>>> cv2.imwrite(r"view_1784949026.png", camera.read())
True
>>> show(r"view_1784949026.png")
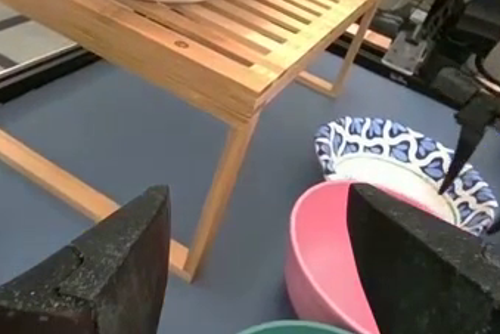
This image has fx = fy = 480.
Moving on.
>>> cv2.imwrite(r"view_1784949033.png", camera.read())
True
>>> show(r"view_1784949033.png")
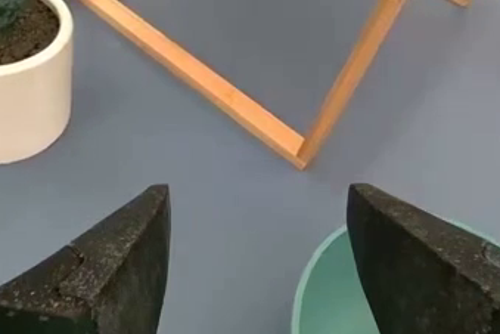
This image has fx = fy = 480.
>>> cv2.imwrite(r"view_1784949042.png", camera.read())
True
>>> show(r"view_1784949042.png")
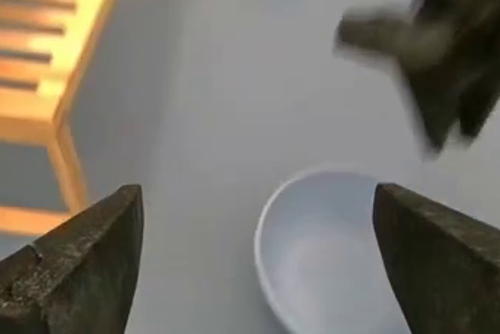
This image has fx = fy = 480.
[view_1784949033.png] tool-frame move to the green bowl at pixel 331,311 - Right: 4.7 centimeters, down: 11.7 centimeters, forward: 9.8 centimeters
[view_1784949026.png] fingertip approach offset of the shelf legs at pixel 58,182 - 24.3 centimeters
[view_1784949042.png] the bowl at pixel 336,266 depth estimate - 40.7 centimeters
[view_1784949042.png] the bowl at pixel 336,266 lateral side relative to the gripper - Right
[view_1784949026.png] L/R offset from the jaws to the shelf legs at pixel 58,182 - Left: 13.7 centimeters
